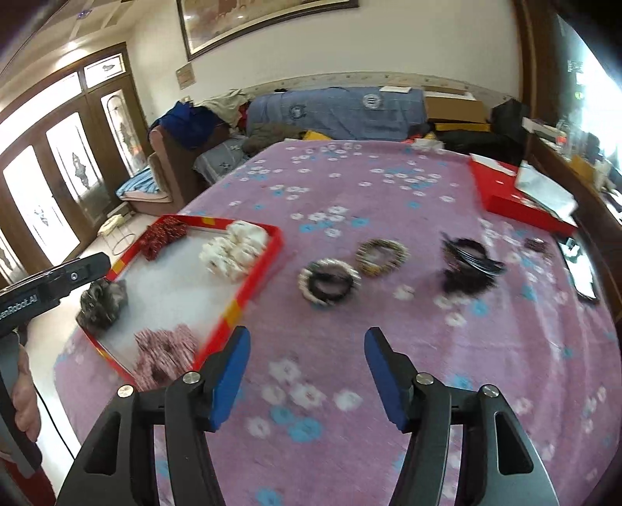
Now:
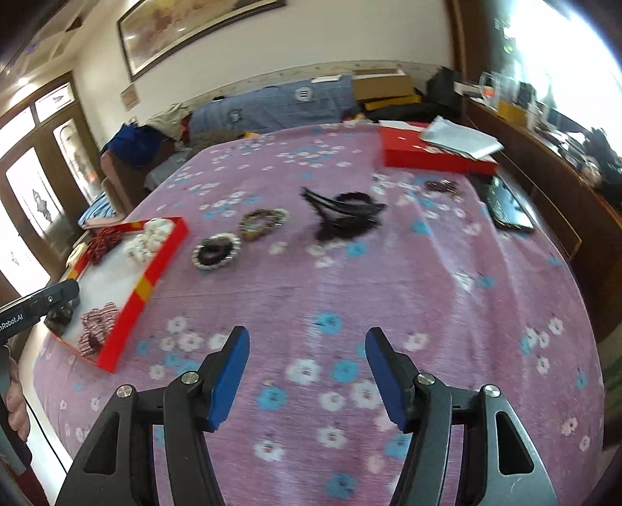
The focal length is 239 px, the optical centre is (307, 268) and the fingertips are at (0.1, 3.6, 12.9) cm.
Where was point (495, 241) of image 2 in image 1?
[576, 312]
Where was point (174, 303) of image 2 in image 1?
[277, 341]
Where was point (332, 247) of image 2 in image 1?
[459, 302]
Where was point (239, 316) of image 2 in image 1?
[371, 372]
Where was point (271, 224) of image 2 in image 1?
[394, 261]
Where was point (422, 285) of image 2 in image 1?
[529, 352]
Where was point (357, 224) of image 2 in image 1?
[479, 280]
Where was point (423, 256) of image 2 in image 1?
[530, 324]
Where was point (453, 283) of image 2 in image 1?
[550, 353]
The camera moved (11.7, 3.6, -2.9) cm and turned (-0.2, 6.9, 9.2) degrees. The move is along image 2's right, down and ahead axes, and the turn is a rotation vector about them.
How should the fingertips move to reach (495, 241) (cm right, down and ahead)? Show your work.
Same point in image 1: (576, 312)
Lens distortion: too large to triangulate
Depth by eye: about 22.2 cm
Right of the camera: about 22.9 cm
Down from the camera: about -3.3 cm
Offset = (right, down, depth) - fingertips = (22.9, -3.3, 22.2) - (0.1, 3.6, 12.9) = (22.8, -6.9, 9.3) cm
Between the fingers? no
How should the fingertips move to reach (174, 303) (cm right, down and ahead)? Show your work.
Same point in image 1: (277, 341)
Lens distortion: too large to triangulate
Depth by eye: about 25.8 cm
Right of the camera: about -16.2 cm
Down from the camera: about 4.3 cm
Offset = (right, down, depth) - fingertips = (-16.2, 4.3, 25.8) - (0.1, 3.6, 12.9) = (-16.3, 0.7, 12.9) cm
Between the fingers? no
